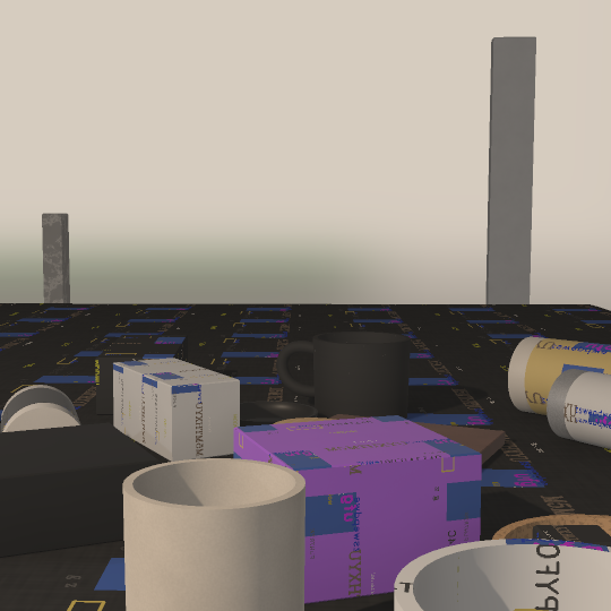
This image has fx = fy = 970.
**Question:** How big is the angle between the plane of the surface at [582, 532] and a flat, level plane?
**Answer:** 0°.

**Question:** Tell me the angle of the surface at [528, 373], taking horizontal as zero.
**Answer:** 79°.

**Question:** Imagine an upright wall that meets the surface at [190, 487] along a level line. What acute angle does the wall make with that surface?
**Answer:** 0°.

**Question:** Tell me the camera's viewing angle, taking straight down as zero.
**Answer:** 84°.

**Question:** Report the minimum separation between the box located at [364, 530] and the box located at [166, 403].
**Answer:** 6 inches.

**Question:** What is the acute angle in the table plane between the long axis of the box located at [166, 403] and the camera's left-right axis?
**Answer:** 59°.

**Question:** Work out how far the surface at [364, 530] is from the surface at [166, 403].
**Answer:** 10 inches.

